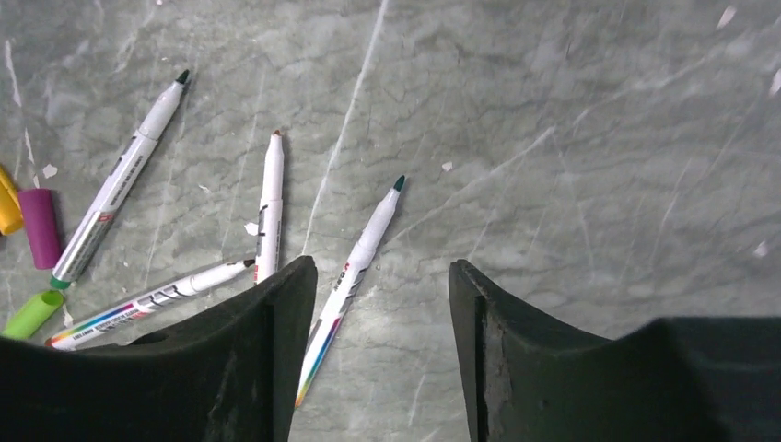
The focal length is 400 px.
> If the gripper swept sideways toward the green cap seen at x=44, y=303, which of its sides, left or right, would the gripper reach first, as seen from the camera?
right
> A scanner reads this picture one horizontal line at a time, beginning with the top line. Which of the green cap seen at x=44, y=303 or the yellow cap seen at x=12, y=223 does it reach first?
the yellow cap
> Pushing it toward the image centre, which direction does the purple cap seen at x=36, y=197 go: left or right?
right
